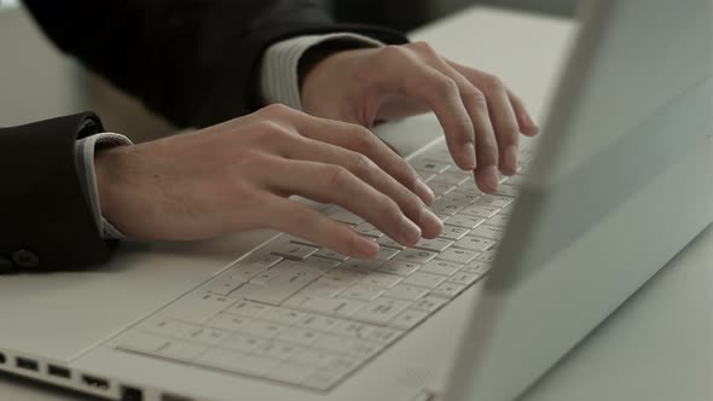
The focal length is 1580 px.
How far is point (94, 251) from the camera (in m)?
0.796
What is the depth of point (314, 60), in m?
1.003
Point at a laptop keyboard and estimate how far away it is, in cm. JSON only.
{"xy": [334, 291], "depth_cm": 74.9}
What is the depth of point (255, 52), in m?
1.027
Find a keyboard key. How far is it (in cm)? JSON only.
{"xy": [237, 361], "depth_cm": 69.2}
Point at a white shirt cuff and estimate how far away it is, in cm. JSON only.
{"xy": [289, 64], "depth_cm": 99.8}
